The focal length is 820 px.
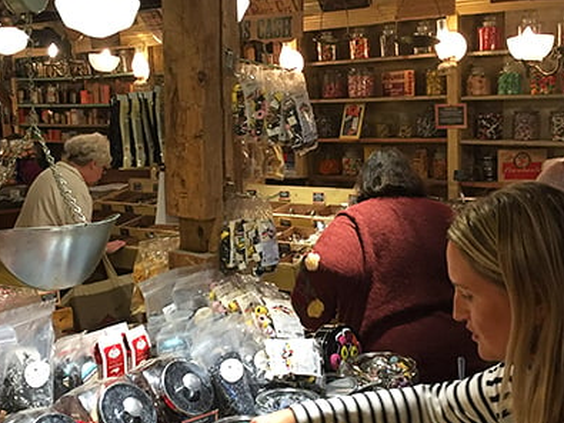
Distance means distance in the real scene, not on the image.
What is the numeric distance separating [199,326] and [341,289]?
1.83ft

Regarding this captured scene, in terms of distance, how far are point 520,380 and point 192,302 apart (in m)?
1.58

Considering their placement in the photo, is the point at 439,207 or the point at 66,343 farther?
the point at 439,207

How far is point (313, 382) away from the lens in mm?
2234

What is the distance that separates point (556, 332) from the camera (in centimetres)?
118

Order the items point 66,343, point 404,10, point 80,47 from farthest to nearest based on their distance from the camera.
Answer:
point 80,47, point 404,10, point 66,343

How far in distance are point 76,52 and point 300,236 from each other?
6060mm

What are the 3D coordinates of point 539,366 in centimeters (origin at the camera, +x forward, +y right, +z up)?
(120, 37, -22)

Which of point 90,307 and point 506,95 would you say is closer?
point 90,307

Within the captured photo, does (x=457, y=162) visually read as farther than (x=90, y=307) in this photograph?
Yes

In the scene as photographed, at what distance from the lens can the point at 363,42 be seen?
26.1 ft

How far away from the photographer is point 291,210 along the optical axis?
6.35 metres

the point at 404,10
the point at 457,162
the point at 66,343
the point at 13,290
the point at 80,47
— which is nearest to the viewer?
the point at 66,343

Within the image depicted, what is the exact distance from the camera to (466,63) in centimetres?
757

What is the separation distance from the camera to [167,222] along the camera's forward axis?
10.5ft

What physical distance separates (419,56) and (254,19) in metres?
1.92

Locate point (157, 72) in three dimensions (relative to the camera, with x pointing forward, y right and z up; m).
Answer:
(9.39, -1.43, 1.60)

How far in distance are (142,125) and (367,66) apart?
17.4 feet

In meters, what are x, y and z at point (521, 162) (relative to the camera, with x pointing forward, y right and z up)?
(7.18, 2.07, 0.42)

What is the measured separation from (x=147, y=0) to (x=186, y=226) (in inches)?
203

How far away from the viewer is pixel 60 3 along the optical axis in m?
3.24

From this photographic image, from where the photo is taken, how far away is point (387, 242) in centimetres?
274

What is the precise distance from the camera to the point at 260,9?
249 inches
